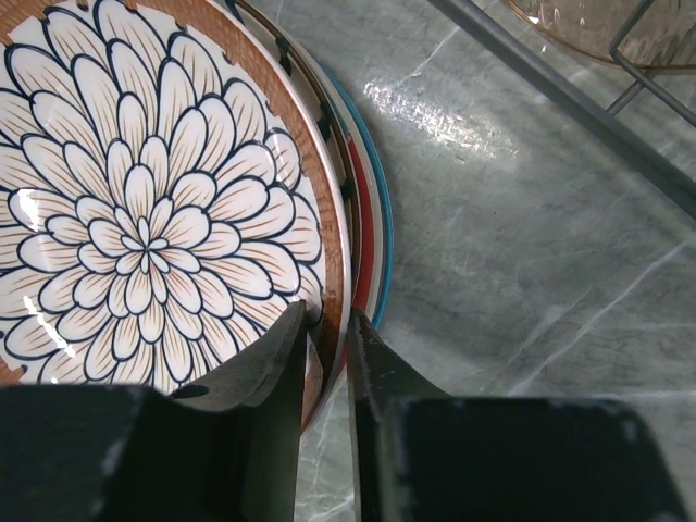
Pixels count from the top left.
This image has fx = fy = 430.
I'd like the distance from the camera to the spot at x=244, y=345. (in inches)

6.8 in

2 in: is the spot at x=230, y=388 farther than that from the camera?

yes

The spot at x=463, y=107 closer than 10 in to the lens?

yes

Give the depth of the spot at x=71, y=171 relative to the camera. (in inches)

7.2 in

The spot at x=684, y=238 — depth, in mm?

160 mm

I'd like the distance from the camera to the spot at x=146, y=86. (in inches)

6.4 in

